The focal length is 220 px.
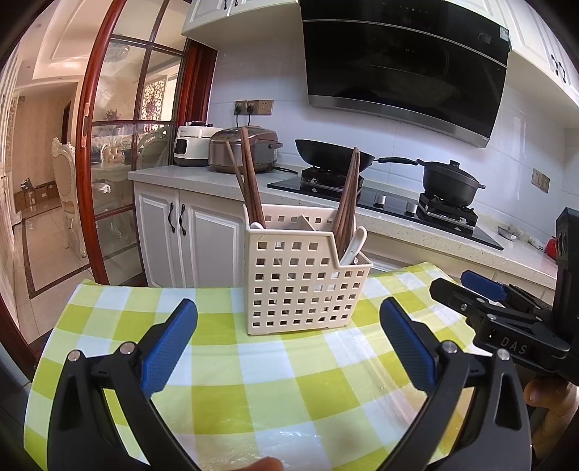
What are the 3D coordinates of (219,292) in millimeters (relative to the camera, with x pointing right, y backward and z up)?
(-108, -332, -85)

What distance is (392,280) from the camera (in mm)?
430

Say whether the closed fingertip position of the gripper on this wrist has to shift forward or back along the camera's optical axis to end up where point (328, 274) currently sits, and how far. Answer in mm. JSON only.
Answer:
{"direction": "forward", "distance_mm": 112}

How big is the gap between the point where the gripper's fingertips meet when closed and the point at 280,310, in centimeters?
13.2

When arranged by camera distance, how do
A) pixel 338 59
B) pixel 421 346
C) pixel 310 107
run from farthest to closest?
pixel 310 107 > pixel 338 59 > pixel 421 346

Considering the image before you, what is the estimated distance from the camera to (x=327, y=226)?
303 mm

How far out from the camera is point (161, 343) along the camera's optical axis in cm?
7.6

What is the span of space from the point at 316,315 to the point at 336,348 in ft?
0.172

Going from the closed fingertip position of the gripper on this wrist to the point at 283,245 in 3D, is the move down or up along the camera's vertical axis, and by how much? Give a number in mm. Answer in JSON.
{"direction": "up", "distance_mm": 28}

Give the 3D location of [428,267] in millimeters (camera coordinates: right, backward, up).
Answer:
(363, -495, -74)

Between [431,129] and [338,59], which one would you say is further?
[431,129]

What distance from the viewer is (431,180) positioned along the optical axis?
655mm

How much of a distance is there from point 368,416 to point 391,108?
3.486ft

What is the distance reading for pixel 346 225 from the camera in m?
0.294

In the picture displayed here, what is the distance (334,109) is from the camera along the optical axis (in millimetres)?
985

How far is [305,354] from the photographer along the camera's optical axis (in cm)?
24.5

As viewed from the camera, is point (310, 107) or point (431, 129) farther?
point (310, 107)

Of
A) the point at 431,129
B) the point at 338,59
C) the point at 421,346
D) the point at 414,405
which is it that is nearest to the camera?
the point at 421,346

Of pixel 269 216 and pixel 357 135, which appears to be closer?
pixel 269 216

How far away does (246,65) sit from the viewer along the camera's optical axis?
1057 millimetres

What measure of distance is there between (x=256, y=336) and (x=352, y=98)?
101.0 cm

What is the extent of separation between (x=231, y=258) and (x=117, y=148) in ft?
3.041

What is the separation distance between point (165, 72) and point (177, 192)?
935mm

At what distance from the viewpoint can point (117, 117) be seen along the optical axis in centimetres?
79.2

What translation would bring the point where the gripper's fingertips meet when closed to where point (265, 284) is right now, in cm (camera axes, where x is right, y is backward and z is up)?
(-2.4, -9.9, -1.3)

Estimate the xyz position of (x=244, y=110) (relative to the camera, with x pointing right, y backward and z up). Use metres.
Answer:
(-0.266, -1.157, 0.767)

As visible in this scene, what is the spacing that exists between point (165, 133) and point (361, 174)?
123.1 cm
